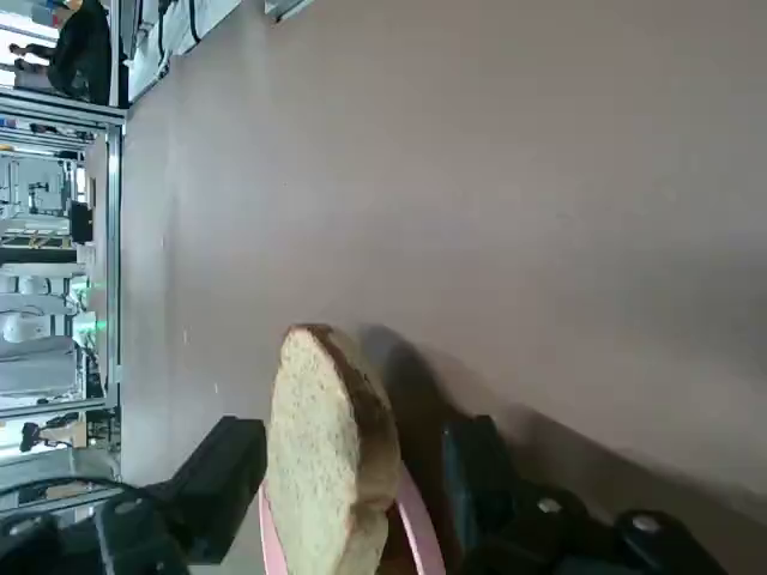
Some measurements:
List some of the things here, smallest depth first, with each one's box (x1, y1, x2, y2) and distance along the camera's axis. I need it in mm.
1. pink plate: [258, 465, 446, 575]; 190 mm
2. bread slice: [265, 325, 400, 575]; 196 mm

